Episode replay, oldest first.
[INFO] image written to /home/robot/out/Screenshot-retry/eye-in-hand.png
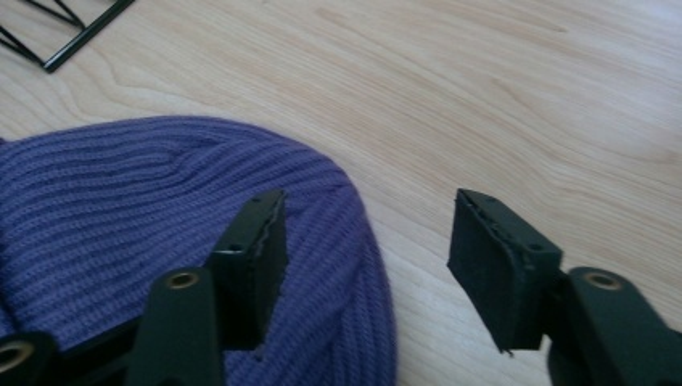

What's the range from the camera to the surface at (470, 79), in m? 0.198 meters
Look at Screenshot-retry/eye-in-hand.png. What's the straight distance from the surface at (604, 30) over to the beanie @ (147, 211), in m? 0.277 meters
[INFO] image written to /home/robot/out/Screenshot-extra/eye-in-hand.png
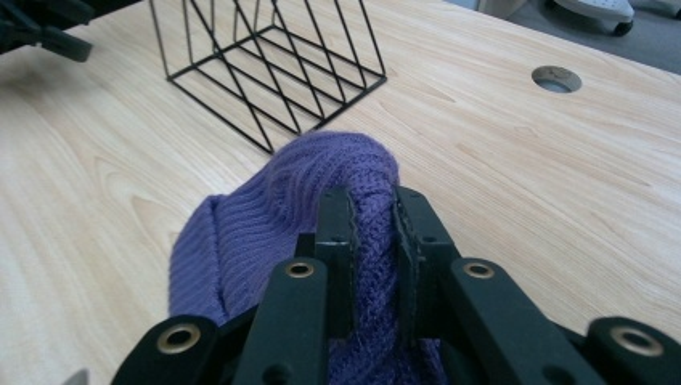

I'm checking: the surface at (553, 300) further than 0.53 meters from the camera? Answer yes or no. no
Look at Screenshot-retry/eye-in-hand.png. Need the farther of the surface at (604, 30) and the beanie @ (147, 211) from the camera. the surface at (604, 30)
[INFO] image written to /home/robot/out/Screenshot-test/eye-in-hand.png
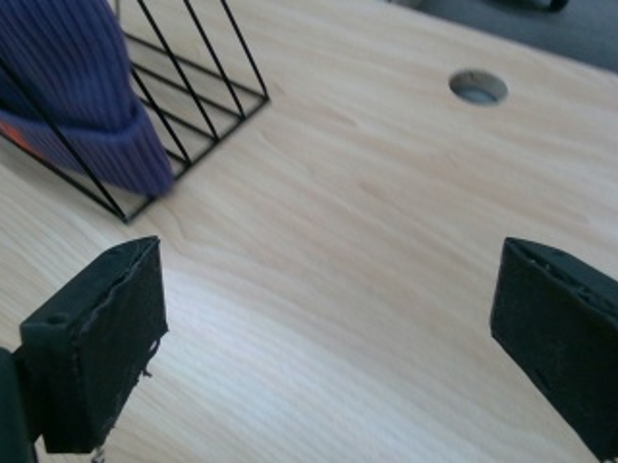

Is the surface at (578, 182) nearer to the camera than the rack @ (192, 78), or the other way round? the surface at (578, 182)
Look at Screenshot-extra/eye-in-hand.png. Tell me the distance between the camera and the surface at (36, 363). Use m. 0.212 meters
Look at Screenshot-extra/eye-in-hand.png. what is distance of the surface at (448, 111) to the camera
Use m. 0.344 meters
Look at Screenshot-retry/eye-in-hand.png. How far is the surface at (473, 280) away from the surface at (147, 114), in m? 0.187 meters
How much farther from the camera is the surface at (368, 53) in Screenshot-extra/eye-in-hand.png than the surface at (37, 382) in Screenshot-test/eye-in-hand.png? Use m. 0.351 meters
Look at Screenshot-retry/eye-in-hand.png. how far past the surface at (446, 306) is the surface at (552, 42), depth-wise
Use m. 0.057 meters
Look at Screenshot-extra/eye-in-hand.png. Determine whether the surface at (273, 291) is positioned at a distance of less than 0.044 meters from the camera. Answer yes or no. no
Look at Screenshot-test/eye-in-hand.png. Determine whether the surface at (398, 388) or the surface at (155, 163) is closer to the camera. the surface at (398, 388)
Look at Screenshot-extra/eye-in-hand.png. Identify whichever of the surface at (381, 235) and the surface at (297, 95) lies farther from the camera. the surface at (297, 95)
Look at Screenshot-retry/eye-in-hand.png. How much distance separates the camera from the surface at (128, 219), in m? 0.157 meters
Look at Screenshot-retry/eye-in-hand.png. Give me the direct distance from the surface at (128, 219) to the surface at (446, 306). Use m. 0.147 meters
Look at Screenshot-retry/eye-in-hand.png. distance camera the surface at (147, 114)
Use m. 0.192 meters
